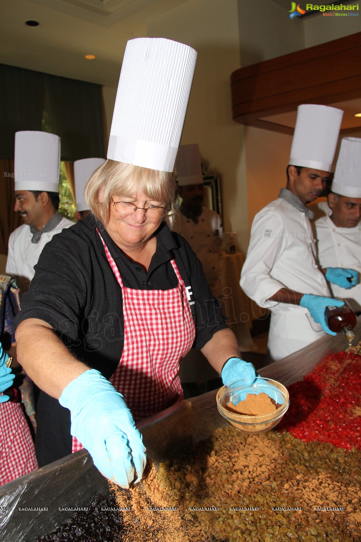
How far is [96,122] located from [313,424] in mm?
6308

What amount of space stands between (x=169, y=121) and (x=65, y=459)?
0.95m

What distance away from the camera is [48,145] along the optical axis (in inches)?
103

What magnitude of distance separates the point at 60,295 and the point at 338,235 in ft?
7.52

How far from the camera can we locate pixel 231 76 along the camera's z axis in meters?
4.02

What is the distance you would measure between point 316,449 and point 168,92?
1136mm

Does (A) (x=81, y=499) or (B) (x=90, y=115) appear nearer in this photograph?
(A) (x=81, y=499)

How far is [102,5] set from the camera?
4.07 m

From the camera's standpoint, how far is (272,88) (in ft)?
12.5

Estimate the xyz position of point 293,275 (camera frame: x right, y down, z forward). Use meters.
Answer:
(0.63, 0.02, 2.20)

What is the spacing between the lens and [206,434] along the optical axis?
1218 mm

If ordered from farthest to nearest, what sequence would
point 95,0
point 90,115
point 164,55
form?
1. point 90,115
2. point 95,0
3. point 164,55

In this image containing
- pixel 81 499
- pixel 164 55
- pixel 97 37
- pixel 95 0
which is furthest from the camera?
pixel 97 37

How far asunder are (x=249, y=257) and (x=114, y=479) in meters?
1.60

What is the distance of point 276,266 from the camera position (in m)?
2.22

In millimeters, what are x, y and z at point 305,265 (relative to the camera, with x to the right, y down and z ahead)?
(705, -30, 2221)

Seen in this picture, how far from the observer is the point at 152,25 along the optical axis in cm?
456

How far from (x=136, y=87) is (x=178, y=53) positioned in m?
0.15

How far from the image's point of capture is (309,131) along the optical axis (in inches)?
97.8

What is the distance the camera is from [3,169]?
5402 mm

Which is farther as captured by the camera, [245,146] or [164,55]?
[245,146]

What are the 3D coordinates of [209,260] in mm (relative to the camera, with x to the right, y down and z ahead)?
(284, -99, 3850)

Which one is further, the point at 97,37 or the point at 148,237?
the point at 97,37
